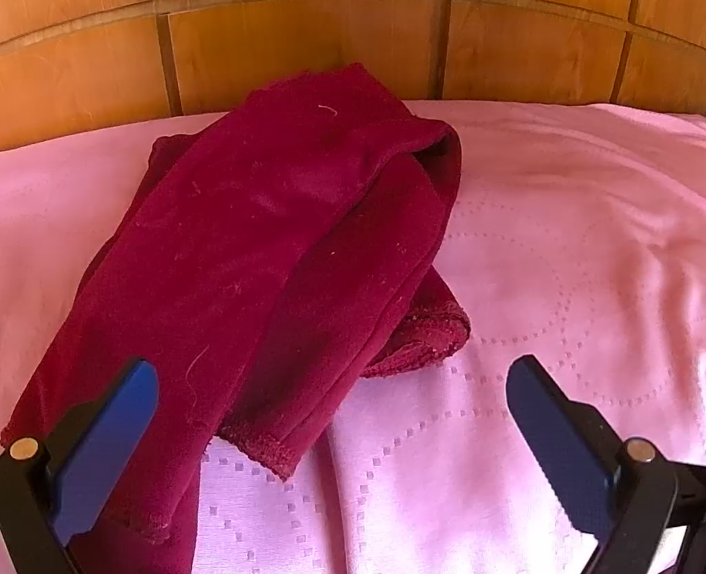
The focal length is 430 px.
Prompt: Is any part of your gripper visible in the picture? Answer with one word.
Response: Yes

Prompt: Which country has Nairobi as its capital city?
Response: Kenya

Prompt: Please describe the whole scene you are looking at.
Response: A dark red piece of fabric lies loosely folded on a shiny pink sheet with a pattern of small squares. Wooden panels run along the back, and two gripper fingers with blue pads reach in from the lower left and lower right.

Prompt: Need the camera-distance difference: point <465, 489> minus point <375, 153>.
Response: -0.054 metres.

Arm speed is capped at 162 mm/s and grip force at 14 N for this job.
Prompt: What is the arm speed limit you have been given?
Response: 162 mm/s

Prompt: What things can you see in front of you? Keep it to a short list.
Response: A dark red cloth, a pink patterned sheet and wooden panels

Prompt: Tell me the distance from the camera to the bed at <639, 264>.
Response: 0.252 metres.

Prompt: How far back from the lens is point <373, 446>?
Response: 0.186 metres.

